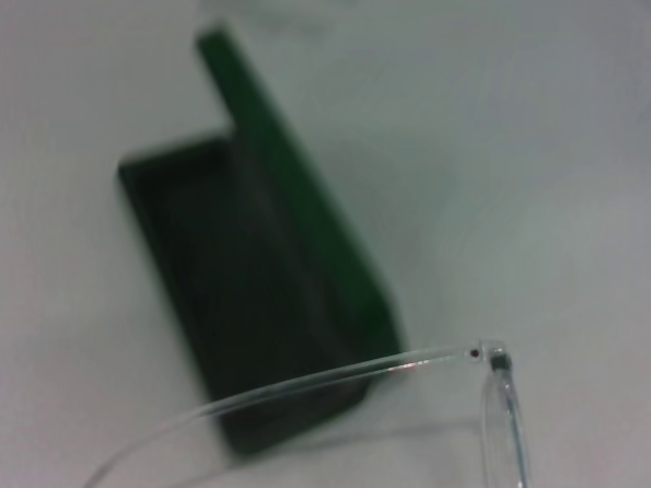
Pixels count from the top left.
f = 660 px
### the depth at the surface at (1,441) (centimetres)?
about 26.4cm

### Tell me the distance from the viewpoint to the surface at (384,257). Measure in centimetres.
about 32.5cm

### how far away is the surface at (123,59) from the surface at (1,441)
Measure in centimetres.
about 21.9cm

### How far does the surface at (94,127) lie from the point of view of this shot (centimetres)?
about 35.5cm

